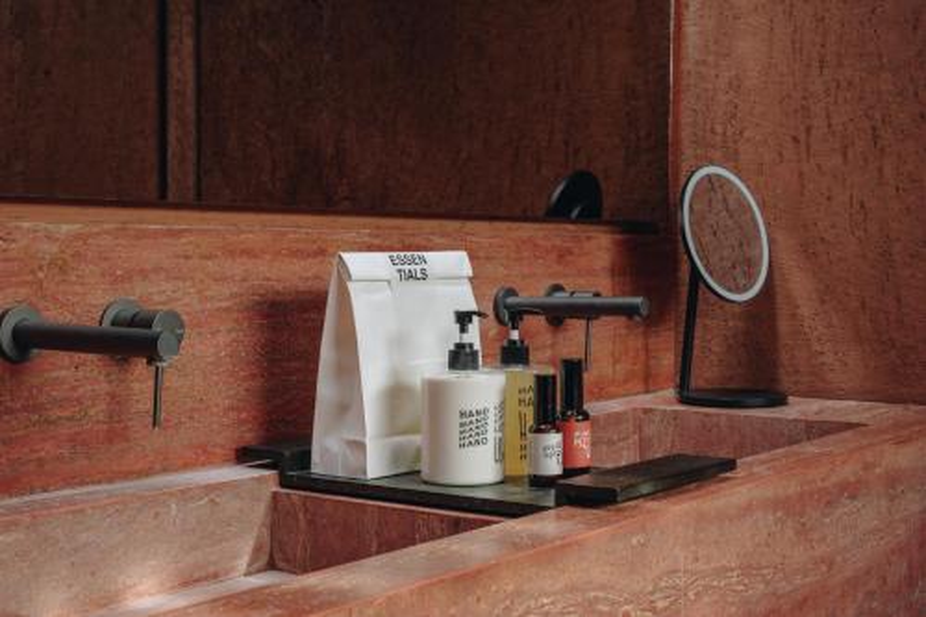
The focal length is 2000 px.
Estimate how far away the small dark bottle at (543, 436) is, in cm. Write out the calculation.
Opposite edges: (545, 373), (545, 486)
Real span ~ 11.1 cm
Span in the image = 486 - 373 = 113 px
Distance = focal length * real span / span in the image = 2000 * 11.1 / 113 = 196.5 cm
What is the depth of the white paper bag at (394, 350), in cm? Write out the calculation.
Opposite edges: (408, 251), (378, 477)
Real span ~ 23.2 cm
Span in the image = sqrt((408 - 378)**2 + (477 - 251)**2) = 228 px
Distance = focal length * real span / span in the image = 2000 * 23.2 / 228 = 203.5 cm
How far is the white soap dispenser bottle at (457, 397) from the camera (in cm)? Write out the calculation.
Opposite edges: (464, 309), (462, 486)
Real span ~ 17.4 cm
Span in the image = sqrt((464 - 462)**2 + (486 - 309)**2) = 177 px
Distance = focal length * real span / span in the image = 2000 * 17.4 / 177 = 196.6 cm
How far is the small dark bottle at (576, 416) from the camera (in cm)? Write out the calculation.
Opposite edges: (572, 357), (579, 474)
Real span ~ 11.7 cm
Span in the image = sqrt((579 - 572)**2 + (474 - 357)**2) = 117 px
Distance = focal length * real span / span in the image = 2000 * 11.7 / 117 = 200.0 cm
